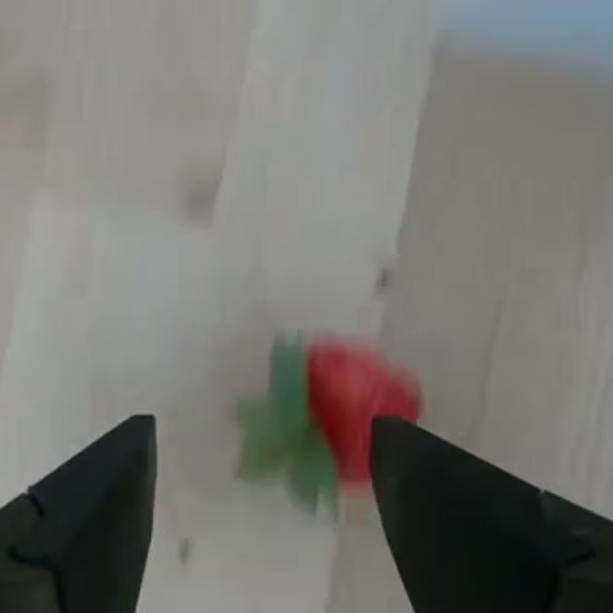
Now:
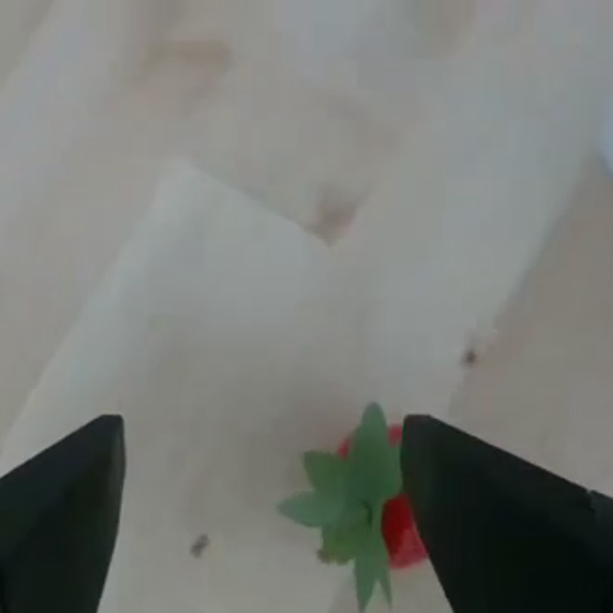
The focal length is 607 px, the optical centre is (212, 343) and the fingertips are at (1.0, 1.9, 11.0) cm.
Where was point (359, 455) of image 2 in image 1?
[282, 385]
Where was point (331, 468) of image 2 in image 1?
[263, 408]
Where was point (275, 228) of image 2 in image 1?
[147, 228]
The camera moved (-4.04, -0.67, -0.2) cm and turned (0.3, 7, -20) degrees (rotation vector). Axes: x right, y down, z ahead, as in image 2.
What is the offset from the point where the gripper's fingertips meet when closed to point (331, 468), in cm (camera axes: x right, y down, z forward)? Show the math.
Match in image 1: (263, 408)
Lens distortion: small
Corrected for the turn = (263, 408) rotated by (-0.3, -7, 20) degrees = (164, 412)
Parallax in x = 164 − 331 = -167 px
Pixels from centre = 164 − 212 = -48 px
Depth = (focal length × move right − pixels from centre × move ahead) / parallax = (607 × (-4.04) − (-48) × (-0.2)) / (-167) = (-2452.28 − 9.6) / (-167) = -2461.88 / (-167) = 14.7 cm
Right of the camera = (x − centre x) × depth / focal length = (331 − 212) × 14.7 / 607 = 2.9 cm
Down from the camera = (y − centre y) × depth / focal length = (468 − 343) × 14.7 / 607 = 3.0 cm
Offset = (right, down, depth) − fingertips = (2.9, 3.0, 14.7) − (1.0, 1.9, 11.0) = (1.9, 1.1, 3.7) cm
Between the fingers? no
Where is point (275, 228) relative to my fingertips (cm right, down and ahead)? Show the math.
Match in image 1: (147, 228)
Lens distortion: small
Corrected for the turn = (147, 228) rotated by (-0.3, -7, 20) degrees = (116, 201)
Parallax in x = 116 − 275 = -159 px
Pixels from centre = 116 − 212 = -96 px
Depth = (focal length × move right − pixels from centre × move ahead) / parallax = (607 × (-4.04) − (-96) × (-0.2)) / (-159) = (-2452.28 − 19.2) / (-159) = -2471.48 / (-159) = 15.5 cm
Right of the camera = (x − centre x) × depth / focal length = (275 − 212) × 15.5 / 607 = 1.6 cm
Down from the camera = (y − centre y) × depth / focal length = (228 − 343) × 15.5 / 607 = -2.9 cm
Offset = (right, down, depth) − fingertips = (1.6, -2.9, 15.5) − (1.0, 1.9, 11.0) = (0.6, -4.8, 4.5) cm
Between the fingers? no
